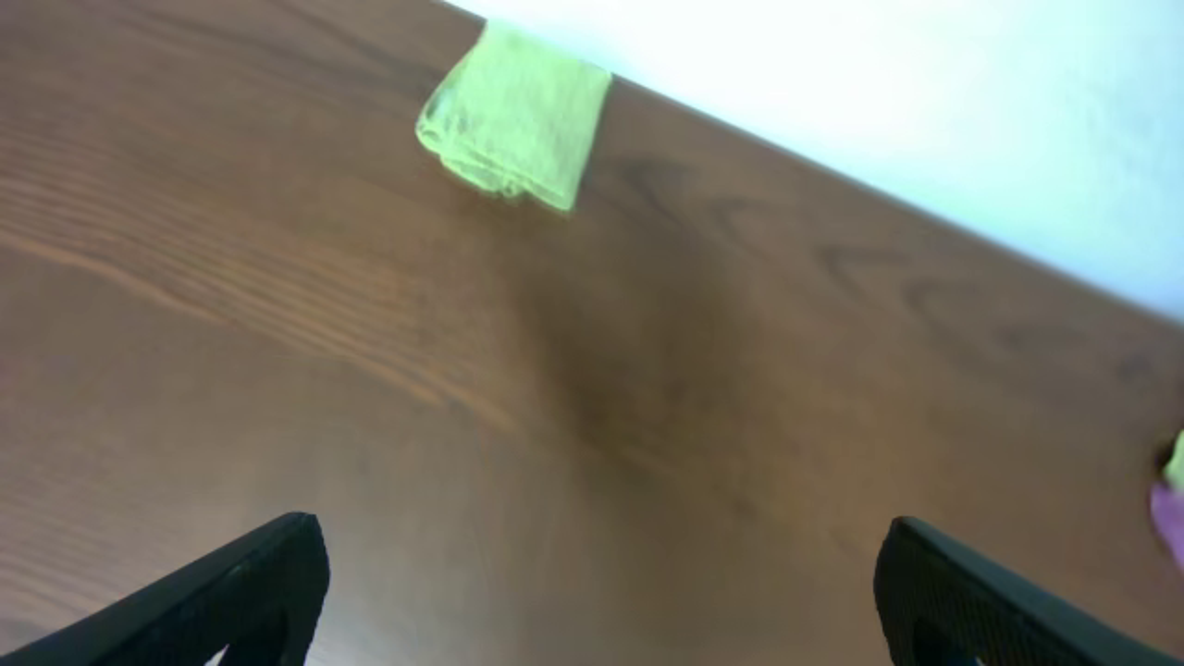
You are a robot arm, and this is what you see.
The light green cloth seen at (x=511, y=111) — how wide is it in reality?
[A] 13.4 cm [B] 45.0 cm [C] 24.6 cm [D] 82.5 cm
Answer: [A]
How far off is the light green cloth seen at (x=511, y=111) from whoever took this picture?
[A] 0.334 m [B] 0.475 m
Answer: [B]
